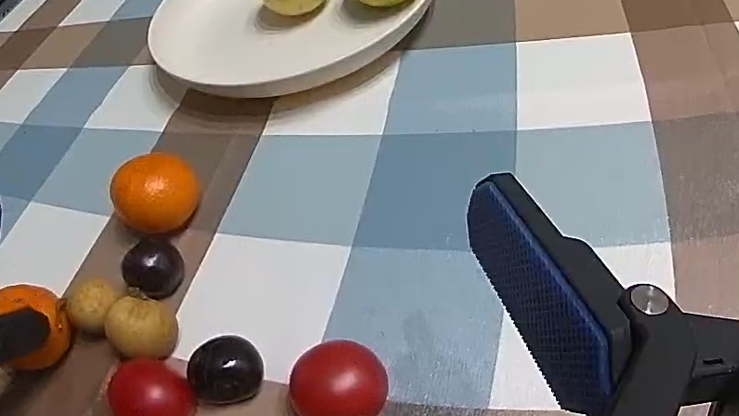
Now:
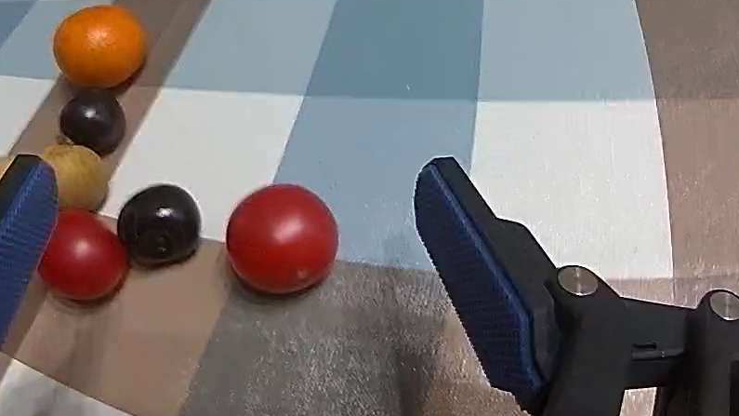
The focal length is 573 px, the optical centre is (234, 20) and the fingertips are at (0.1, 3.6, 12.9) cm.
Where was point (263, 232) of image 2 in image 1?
[323, 383]
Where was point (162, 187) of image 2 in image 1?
[227, 339]
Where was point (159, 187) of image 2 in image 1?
[224, 339]
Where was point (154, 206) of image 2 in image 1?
[222, 358]
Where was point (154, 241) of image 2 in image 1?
[222, 388]
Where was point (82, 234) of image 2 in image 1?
[155, 381]
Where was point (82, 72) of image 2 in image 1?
[141, 220]
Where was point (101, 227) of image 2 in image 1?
[171, 372]
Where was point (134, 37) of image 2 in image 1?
[188, 186]
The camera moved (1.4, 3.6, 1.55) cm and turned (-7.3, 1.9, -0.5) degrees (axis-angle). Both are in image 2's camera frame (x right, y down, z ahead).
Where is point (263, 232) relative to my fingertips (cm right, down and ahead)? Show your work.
In image 1: (323, 383)
Lens distortion: too large to triangulate
Depth ≈ 14.5 cm
Right of the camera ≈ 0.8 cm
Down from the camera ≈ 5.6 cm
Offset = (right, down, depth) − fingertips = (0.8, 5.6, 14.5) − (0.1, 3.6, 12.9) = (0.7, 2.0, 1.6) cm
Between the fingers? no
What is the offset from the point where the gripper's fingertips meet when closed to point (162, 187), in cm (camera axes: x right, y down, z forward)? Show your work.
In image 1: (227, 339)
Lens distortion: too large to triangulate
Depth ≈ 17.6 cm
Right of the camera ≈ -2.3 cm
Down from the camera ≈ 5.3 cm
Offset = (right, down, depth) − fingertips = (-2.3, 5.3, 17.6) − (0.1, 3.6, 12.9) = (-2.4, 1.7, 4.7) cm
Between the fingers? no
